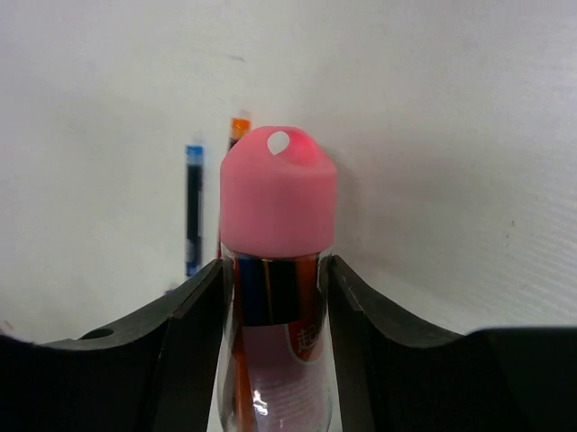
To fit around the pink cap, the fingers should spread 39 mm.
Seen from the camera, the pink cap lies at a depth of 111 mm.
